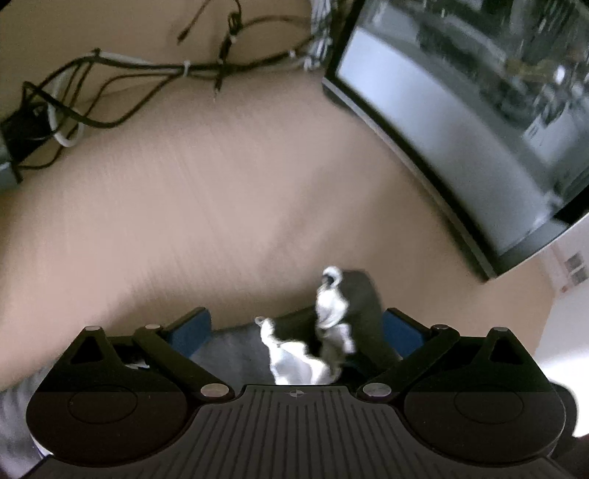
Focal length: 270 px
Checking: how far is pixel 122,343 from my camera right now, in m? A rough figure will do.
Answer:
~0.08 m
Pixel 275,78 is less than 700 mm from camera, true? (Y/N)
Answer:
Y
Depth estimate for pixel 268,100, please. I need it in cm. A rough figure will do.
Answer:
~31 cm
